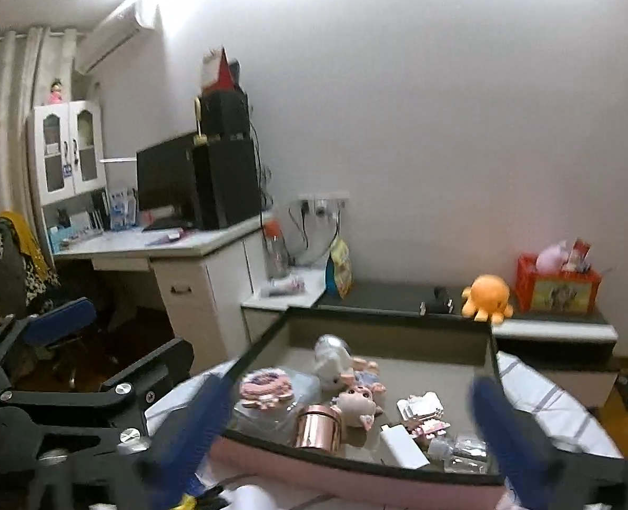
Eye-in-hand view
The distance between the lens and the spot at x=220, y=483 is 9.4 inches.
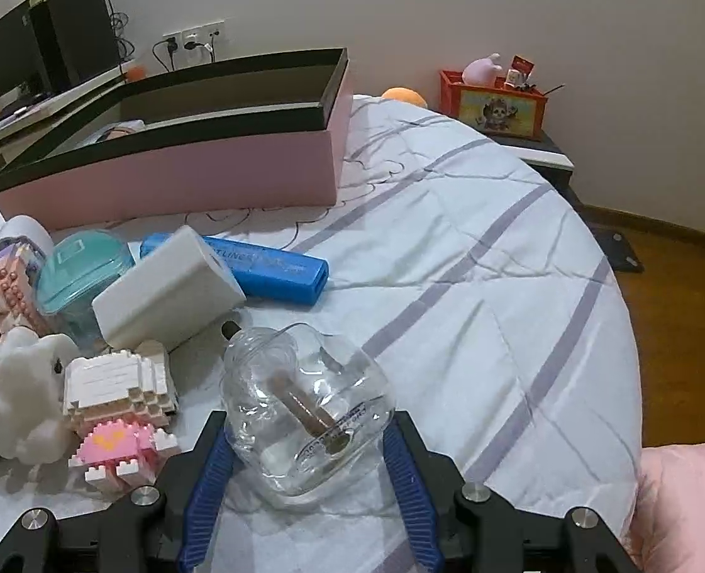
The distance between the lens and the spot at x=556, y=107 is 47.4 inches.
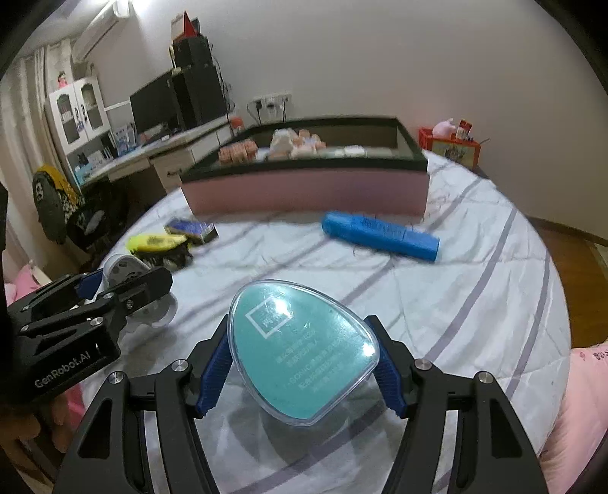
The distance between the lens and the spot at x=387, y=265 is 6.6 inches.
